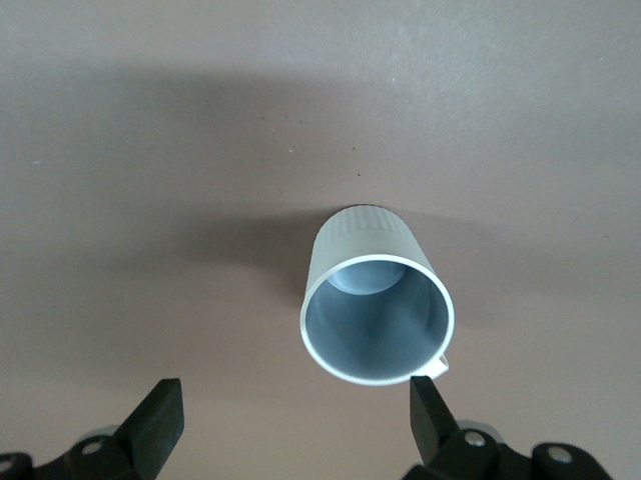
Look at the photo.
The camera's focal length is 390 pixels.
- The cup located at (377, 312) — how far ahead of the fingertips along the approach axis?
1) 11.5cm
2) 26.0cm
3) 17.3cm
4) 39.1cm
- 1
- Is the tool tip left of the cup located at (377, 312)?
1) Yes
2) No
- 1
